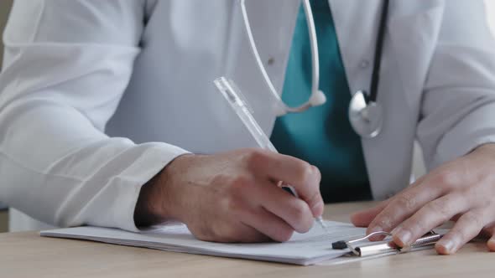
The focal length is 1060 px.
In this picture, how far from the camera is the silver pen at pixel (252, 126) in mm? Answer: Approx. 753 mm.
In this picture, how far from the camera is the stethoscope chest piece in mm? Answer: Approx. 1032 mm.
In this picture, how far from the camera is point (155, 167) in mm? Answer: Approx. 779 mm.
In this picture, how far from the camera is point (376, 2) in mm? Answer: Approx. 1078 mm.
In this picture, how far from the camera is point (13, 97) in mm? Answer: Approx. 929 mm.
